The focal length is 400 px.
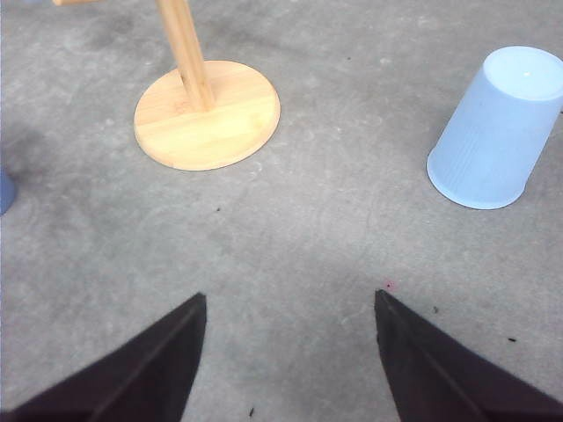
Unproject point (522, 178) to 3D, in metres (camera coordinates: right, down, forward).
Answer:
(0.185, -0.025, 0.318)

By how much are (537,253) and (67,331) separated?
366 millimetres

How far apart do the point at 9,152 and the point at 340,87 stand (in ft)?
1.148

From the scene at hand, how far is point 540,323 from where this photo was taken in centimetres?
28.4

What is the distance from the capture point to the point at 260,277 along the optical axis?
0.316 meters

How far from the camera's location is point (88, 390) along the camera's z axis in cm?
7.3

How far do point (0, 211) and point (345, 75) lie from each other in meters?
0.365

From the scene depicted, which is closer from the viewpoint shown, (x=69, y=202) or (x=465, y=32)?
(x=69, y=202)

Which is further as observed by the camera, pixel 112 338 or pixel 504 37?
pixel 504 37

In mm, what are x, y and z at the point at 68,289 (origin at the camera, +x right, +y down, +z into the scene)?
(-177, 64, 320)

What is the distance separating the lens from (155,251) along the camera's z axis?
334mm

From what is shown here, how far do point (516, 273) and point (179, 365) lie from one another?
0.945 ft

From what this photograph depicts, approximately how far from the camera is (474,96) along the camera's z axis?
285 millimetres

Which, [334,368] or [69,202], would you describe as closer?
[334,368]

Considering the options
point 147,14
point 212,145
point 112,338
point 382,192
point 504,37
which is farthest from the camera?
point 147,14

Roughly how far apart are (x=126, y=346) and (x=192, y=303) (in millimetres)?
26

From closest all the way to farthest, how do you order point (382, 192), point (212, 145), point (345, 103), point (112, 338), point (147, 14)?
point (112, 338), point (382, 192), point (212, 145), point (345, 103), point (147, 14)

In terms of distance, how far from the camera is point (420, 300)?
29.8 centimetres

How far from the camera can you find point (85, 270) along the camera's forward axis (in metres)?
0.328

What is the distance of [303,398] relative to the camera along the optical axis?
267mm

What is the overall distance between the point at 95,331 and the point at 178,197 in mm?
129

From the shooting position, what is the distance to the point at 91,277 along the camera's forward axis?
0.325 m

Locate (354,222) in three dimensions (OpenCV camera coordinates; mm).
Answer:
(56, 11, 338)
